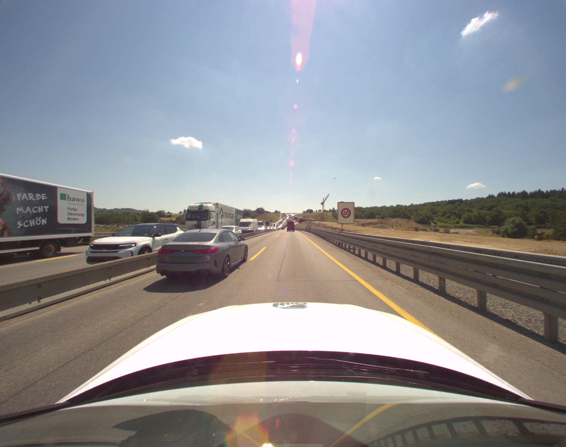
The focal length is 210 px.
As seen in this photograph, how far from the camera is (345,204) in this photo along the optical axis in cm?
1575

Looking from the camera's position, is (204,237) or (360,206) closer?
(204,237)

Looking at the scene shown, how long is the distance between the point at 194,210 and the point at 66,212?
11.0 m

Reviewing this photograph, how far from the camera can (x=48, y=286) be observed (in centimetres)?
407

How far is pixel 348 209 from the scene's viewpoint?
15783 mm

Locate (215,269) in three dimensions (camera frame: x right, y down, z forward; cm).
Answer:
(-180, 118, 535)

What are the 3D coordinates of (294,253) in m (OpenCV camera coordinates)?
(0.40, 1.63, 11.03)

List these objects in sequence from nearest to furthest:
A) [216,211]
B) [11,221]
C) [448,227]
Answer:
1. [11,221]
2. [216,211]
3. [448,227]

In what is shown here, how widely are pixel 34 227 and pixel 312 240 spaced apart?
717 inches

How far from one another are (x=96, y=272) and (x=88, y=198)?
34.7 feet

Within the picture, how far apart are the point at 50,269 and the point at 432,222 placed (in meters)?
81.6

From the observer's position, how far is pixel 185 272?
4.53m

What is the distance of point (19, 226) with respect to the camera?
348 inches

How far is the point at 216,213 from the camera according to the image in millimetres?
24023

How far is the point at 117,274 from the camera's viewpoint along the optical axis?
572cm

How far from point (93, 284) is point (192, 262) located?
102 inches

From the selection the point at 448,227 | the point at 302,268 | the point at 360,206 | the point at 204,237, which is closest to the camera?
the point at 204,237

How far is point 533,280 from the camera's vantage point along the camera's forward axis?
2863mm

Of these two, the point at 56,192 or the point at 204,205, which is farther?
the point at 204,205

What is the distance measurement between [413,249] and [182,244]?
5.90 metres

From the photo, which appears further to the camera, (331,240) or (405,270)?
(331,240)

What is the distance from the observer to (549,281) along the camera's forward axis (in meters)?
2.68

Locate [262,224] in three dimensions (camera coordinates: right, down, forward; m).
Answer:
(-8.15, 0.63, 70.79)
